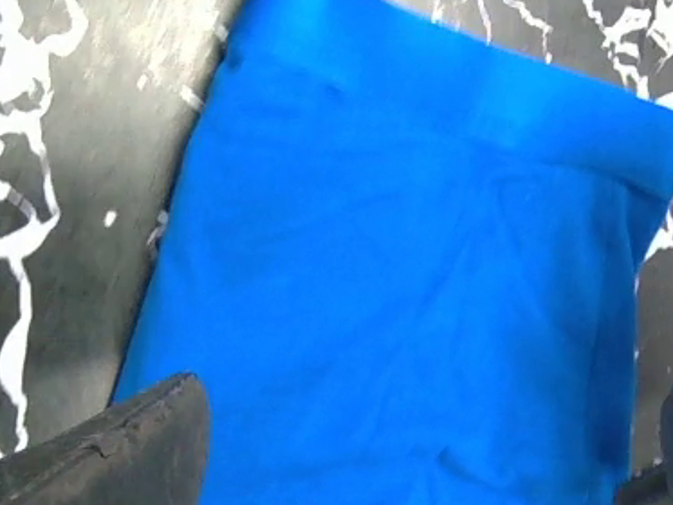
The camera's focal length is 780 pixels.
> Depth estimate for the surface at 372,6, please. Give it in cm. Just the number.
24
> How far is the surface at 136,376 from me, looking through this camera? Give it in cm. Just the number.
24
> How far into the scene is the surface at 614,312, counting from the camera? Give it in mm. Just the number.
278
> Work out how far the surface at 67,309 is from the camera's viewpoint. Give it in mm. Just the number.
232
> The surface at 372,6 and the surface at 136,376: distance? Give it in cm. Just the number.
13
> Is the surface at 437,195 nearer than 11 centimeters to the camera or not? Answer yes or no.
No.
